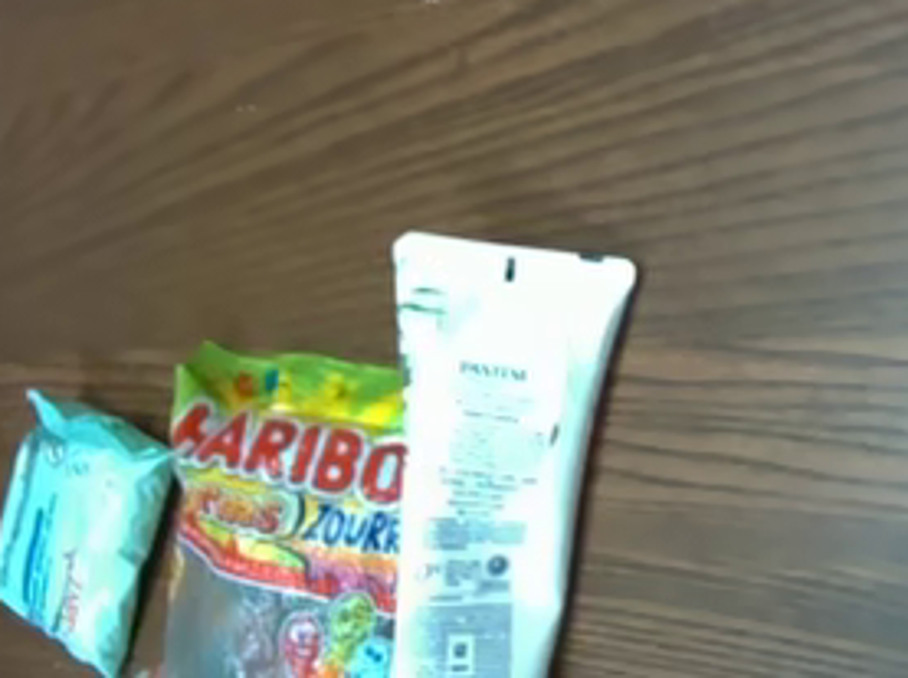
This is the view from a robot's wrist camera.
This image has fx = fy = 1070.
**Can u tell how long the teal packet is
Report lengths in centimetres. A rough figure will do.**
Roughly 10 cm.

